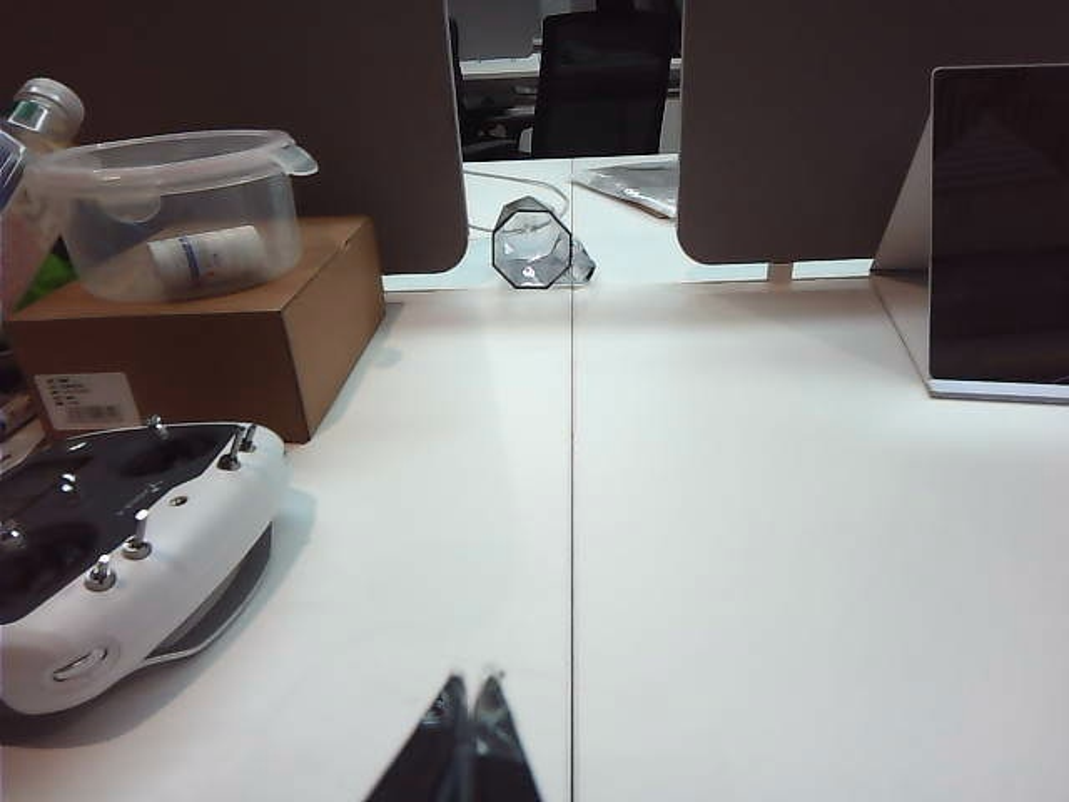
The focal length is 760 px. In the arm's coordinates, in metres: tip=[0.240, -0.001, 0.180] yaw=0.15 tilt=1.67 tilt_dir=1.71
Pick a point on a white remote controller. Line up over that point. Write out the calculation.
White remote controller: at (117, 535)
Spot straight below the gripper: below the image
Gap right in the image ~ -0.170 m
Gap up in the image ~ 0.189 m
Image right, in the arm's axes = (cos(yaw), sin(yaw)) = (cos(0.15), sin(0.15)) = (0.989, 0.149)
Image up, in the arm's axes = (-sin(yaw), cos(yaw)) = (-0.149, 0.989)
Move = gap right * image right + gap up * image up = -0.170 * (0.989, 0.149) + 0.189 * (-0.149, 0.989) = (-0.196, 0.162) m
Target = tip + move = (0.240, -0.001) + (-0.196, 0.162) = (0.044, 0.161) m
Distance to move = sqrt((-0.196)**2 + 0.162**2) = 0.254 m
Lined up already (within 0.02 m)? 0.254 >= 0.02, so no
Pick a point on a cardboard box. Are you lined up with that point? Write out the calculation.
Cardboard box: at (219, 326)
Spot straight below the gripper: below the image
Gap right in the image ~ -0.188 m
Gap up in the image ~ 0.355 m
Image right, in the arm's axes = (cos(yaw), sin(yaw)) = (cos(0.15), sin(0.15)) = (0.989, 0.149)
Image up, in the arm's axes = (-sin(yaw), cos(yaw)) = (-0.149, 0.989)
Move = gap right * image right + gap up * image up = -0.188 * (0.989, 0.149) + 0.355 * (-0.149, 0.989) = (-0.239, 0.323) m
Target = tip + move = (0.240, -0.001) + (-0.239, 0.323) = (0.001, 0.322) m
Distance to move = sqrt((-0.239)**2 + 0.323**2) = 0.402 m
Lined up (within 0.02 m)? 0.402 >= 0.02, so no
